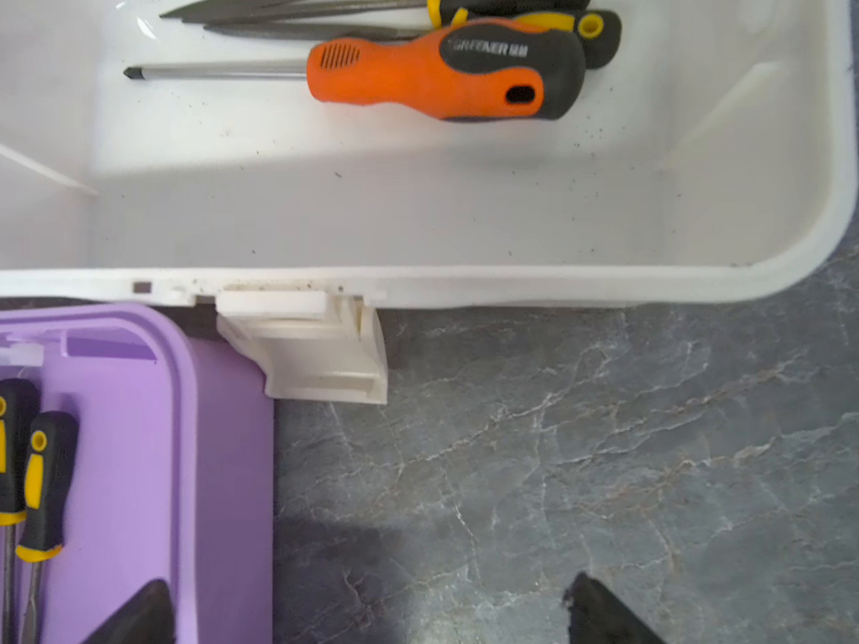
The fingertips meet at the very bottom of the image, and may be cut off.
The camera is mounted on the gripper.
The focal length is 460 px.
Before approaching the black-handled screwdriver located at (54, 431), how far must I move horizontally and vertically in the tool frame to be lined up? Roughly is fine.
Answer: left by 14 cm, down by 3 cm
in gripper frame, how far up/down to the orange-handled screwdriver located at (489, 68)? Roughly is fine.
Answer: up by 10 cm
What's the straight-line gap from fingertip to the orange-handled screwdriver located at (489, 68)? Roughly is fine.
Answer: 16 cm
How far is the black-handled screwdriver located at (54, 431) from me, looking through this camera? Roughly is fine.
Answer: 20 cm
